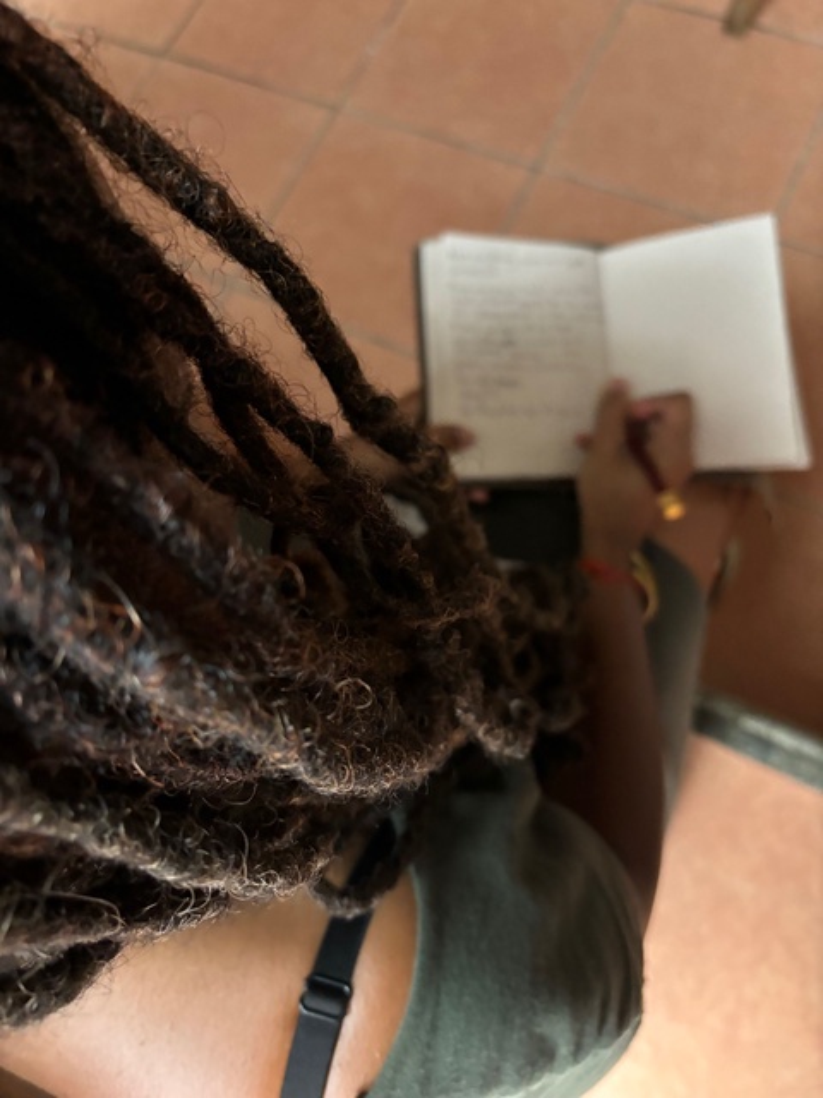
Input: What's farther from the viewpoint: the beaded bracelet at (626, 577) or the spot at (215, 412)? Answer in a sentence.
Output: The beaded bracelet at (626, 577) is deeper.
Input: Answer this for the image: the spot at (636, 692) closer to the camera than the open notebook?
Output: yes
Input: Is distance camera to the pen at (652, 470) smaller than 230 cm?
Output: yes
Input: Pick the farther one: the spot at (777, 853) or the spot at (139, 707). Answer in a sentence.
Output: That's the spot at (777, 853).
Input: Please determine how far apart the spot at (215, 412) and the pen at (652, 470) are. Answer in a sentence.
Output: I get 47.7 cm.
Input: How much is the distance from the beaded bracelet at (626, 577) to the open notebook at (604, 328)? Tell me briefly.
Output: About 24.4 cm apart.
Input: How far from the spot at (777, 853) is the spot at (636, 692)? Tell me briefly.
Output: 23.4 cm
